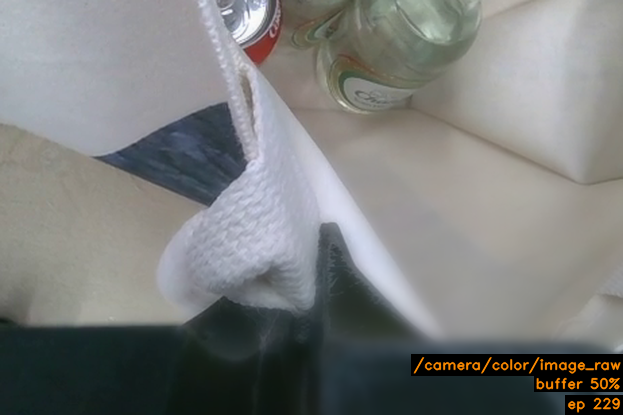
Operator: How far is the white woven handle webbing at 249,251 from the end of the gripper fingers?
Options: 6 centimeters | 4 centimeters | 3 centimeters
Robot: 6 centimeters
